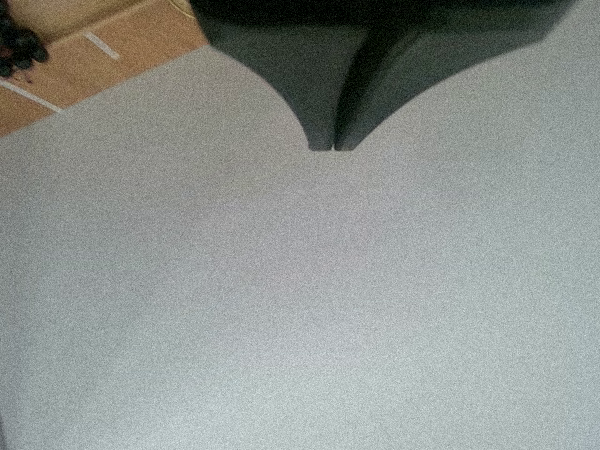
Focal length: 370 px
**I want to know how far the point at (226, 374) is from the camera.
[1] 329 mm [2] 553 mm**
2

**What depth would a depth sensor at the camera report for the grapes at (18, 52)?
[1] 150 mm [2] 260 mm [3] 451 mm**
3

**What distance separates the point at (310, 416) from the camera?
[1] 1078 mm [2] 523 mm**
2

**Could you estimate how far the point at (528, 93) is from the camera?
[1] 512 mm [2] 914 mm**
1

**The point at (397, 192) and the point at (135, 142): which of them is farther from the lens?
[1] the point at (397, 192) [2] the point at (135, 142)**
2

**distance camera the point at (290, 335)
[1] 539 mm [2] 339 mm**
1

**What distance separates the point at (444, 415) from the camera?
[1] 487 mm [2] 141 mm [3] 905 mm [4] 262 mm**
1

